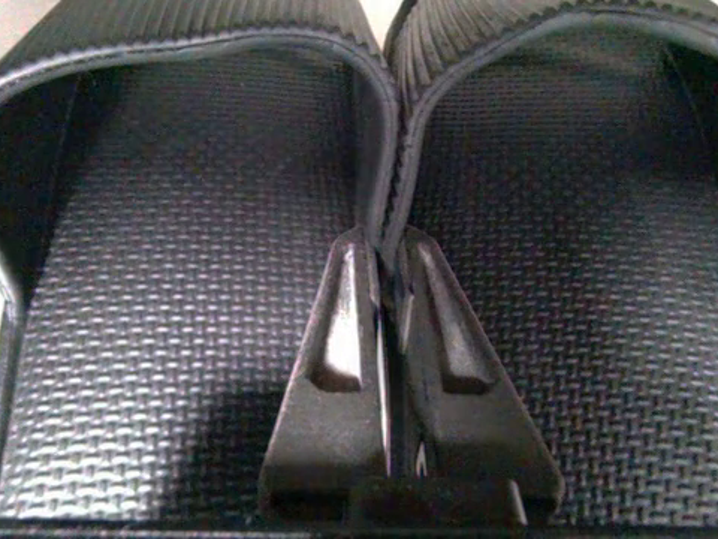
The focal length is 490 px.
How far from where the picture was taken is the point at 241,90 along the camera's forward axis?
0.164 meters

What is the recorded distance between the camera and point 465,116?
165 millimetres

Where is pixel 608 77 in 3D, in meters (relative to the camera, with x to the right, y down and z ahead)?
(0.089, -0.069, 0.175)

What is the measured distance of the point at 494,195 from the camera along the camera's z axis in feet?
0.512

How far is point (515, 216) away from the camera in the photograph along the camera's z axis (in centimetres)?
15.3

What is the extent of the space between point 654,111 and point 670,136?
0.036ft

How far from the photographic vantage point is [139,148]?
0.497ft

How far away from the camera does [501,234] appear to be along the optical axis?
150 millimetres

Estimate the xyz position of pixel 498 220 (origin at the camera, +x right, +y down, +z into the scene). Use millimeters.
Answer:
(43, -15, 152)

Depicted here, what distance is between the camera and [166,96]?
160mm

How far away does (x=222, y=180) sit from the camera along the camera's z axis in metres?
0.151

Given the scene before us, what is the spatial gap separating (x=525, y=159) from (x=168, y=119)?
4.64 inches

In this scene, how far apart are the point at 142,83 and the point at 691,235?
0.181 meters

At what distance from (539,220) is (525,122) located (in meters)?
0.038

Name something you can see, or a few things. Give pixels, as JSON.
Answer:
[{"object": "black slippers", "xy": [172, 300]}]
